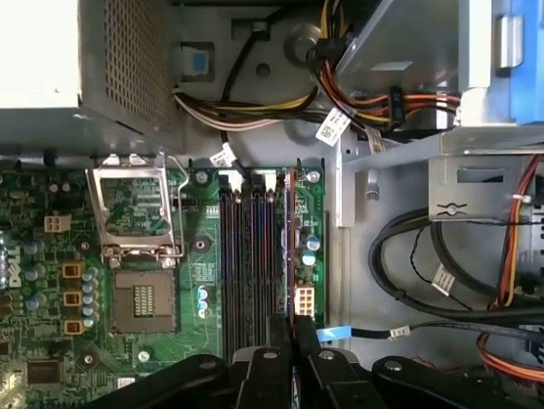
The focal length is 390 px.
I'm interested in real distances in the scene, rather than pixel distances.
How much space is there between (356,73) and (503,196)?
4.14 inches

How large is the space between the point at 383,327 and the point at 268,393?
0.206 meters

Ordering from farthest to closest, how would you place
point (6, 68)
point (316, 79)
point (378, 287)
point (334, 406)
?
point (378, 287), point (316, 79), point (6, 68), point (334, 406)

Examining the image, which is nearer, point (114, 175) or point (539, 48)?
point (539, 48)

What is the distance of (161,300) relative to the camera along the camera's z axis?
249 millimetres

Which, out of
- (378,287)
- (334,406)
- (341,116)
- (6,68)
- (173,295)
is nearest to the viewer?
(334,406)

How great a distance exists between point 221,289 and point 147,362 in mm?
70

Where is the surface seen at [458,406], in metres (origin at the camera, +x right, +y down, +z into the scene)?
(0.043, 0.047, 0.089)

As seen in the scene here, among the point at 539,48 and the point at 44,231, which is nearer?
the point at 539,48

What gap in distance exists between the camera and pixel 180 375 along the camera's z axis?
0.100 meters

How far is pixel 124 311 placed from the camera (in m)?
0.248

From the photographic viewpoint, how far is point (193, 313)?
0.252 metres

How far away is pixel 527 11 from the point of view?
0.102 metres

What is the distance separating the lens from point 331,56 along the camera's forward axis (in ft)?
0.650

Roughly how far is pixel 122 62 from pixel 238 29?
0.447 feet

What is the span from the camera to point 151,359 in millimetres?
252

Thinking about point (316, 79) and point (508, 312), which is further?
point (508, 312)

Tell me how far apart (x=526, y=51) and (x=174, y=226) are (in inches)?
7.86

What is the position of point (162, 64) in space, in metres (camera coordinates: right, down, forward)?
(-0.058, -0.074, 0.203)

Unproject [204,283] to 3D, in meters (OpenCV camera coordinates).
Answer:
(-0.044, 0.051, 0.251)

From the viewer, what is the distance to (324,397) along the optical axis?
0.093 meters

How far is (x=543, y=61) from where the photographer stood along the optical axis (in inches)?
3.90

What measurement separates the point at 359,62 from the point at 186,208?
13.5 centimetres
